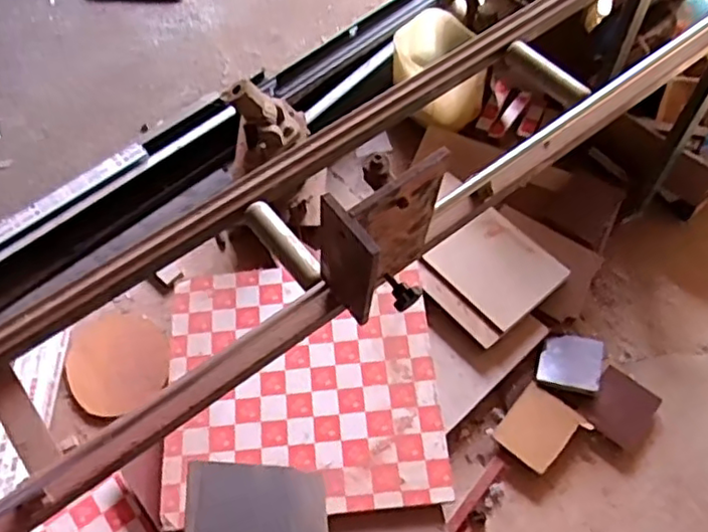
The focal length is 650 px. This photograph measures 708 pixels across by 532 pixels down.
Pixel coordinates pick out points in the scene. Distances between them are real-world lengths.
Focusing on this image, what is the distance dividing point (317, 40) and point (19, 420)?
5.631 ft

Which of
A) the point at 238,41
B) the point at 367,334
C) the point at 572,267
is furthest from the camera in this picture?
the point at 238,41

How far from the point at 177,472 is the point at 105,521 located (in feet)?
0.693

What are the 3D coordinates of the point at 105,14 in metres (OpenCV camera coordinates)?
(-0.903, -0.912, 2.347)

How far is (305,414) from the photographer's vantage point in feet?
4.262

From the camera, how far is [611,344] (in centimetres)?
153.1

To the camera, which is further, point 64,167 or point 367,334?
point 64,167

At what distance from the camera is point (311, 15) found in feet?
7.484

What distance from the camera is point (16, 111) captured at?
81.27 inches

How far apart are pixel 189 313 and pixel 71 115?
1.005 metres

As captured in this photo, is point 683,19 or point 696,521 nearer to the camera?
point 696,521

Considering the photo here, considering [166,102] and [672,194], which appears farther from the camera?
[166,102]

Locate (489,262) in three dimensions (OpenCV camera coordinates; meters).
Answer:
(0.323, -0.007, 1.562)

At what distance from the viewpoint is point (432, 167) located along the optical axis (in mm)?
644

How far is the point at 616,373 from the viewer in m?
1.456

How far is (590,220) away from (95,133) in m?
1.482

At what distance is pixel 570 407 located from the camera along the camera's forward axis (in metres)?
1.393

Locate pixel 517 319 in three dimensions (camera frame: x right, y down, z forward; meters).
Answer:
(0.371, 0.121, 1.484)

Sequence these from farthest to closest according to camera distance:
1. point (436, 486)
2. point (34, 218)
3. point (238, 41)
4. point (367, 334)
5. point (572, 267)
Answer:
1. point (238, 41)
2. point (34, 218)
3. point (572, 267)
4. point (367, 334)
5. point (436, 486)

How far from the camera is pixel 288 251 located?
864 mm

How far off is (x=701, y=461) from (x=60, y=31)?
2.351m

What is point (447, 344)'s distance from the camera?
1462 millimetres

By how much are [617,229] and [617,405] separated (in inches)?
18.73
